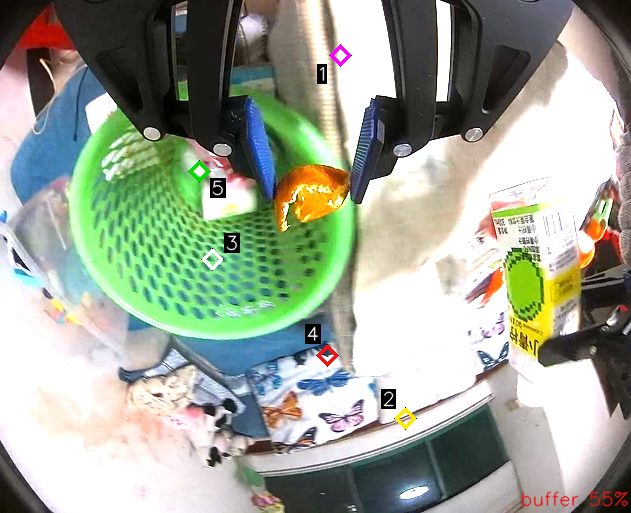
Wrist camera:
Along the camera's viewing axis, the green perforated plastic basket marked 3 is 34.0 cm out.
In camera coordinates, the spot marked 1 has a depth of 11.3 cm.
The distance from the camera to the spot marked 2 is 150.4 cm.
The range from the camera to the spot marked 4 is 105.4 cm.
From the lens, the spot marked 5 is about 34.3 cm away.
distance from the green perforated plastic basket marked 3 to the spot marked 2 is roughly 192.2 cm
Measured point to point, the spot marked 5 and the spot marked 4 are 95.2 cm apart.
